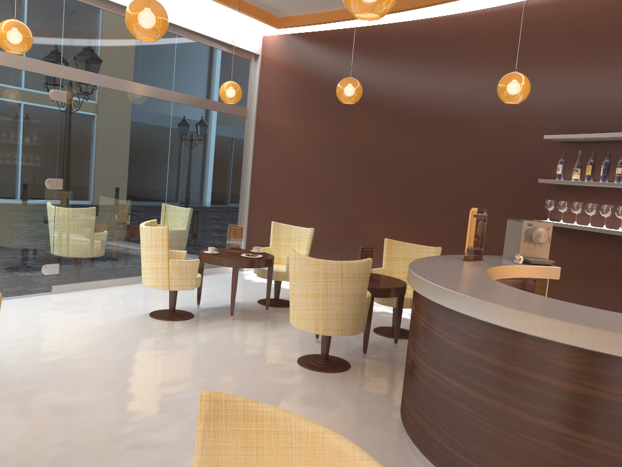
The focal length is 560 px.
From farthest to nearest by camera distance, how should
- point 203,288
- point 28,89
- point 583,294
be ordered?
point 203,288
point 28,89
point 583,294

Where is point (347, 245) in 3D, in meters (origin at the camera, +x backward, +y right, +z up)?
(-8.08, 0.52, -0.17)

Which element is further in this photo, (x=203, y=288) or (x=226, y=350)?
(x=203, y=288)

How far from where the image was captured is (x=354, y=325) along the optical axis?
4.68 metres

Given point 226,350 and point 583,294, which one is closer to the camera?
point 226,350

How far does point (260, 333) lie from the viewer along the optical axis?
18.9 feet

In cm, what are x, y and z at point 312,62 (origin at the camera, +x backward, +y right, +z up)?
(-837, 2, 256)

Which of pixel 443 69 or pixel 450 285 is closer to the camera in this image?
pixel 450 285

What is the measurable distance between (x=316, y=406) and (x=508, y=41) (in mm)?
4710

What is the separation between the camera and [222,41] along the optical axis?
27.0ft

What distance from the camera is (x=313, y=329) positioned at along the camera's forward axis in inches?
183

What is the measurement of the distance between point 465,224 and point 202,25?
453 centimetres

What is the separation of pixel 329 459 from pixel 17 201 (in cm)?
581

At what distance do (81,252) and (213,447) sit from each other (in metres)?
5.91

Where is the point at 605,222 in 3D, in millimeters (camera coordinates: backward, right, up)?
(-5210, 2739, 102)

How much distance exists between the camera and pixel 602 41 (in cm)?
546

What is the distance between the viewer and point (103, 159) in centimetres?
693

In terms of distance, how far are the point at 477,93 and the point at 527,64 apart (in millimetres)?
679

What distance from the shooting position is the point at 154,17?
384 cm

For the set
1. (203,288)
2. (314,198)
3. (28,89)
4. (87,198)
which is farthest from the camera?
(314,198)

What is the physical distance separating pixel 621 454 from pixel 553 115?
4.33m

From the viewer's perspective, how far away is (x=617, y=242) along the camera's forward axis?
17.1ft

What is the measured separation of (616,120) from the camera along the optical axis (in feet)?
17.4
